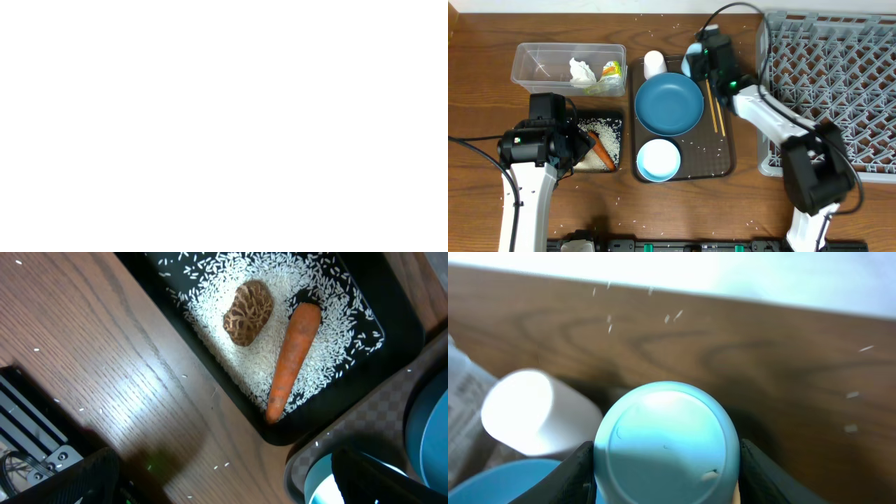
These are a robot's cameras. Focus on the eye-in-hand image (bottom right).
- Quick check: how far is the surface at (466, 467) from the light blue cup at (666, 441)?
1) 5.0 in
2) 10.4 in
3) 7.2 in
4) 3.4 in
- 2
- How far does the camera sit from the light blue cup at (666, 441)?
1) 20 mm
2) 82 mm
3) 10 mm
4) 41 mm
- 2
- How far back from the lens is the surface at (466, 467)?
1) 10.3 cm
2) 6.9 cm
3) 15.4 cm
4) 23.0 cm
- 4
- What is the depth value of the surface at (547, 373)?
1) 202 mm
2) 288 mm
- 2
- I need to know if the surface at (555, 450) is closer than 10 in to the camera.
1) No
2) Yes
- 2
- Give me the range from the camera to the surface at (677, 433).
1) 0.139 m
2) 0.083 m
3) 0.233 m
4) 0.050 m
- 2
